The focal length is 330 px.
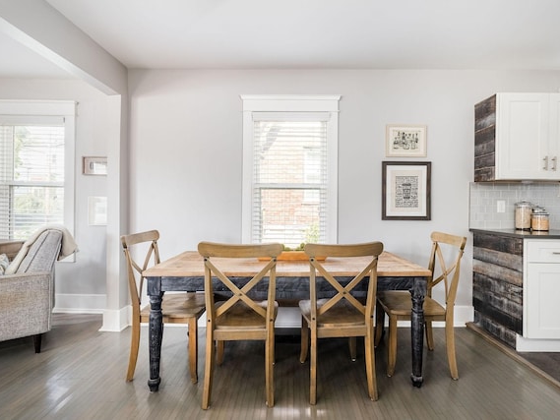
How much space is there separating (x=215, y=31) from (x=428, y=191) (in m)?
2.49

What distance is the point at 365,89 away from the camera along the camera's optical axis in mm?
3335

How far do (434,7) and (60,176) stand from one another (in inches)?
159

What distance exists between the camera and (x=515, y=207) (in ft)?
10.6

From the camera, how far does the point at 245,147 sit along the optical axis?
3383 mm

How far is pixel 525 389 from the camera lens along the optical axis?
2.13 metres

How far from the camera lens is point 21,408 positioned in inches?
79.7

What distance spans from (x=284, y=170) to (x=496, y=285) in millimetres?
2287

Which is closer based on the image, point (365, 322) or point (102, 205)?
point (365, 322)

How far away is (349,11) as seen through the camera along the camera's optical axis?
7.79 ft

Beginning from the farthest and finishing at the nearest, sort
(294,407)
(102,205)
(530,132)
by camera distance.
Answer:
(102,205), (530,132), (294,407)

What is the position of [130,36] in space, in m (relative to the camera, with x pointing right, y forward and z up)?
(-1.27, 2.83, 1.48)

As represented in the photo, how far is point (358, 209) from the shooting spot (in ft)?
10.9

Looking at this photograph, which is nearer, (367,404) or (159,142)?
(367,404)

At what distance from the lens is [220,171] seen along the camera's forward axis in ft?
11.2

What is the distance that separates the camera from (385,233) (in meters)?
3.31

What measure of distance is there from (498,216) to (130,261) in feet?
11.3

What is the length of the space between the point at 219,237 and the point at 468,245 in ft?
8.50

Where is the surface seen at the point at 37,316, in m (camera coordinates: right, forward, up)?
(-1.99, 2.77, -0.88)

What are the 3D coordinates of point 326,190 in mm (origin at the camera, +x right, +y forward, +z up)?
(485, 3358, 204)

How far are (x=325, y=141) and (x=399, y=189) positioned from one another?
0.91 metres

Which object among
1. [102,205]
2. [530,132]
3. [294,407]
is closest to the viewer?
[294,407]

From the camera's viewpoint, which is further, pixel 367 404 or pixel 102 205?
pixel 102 205
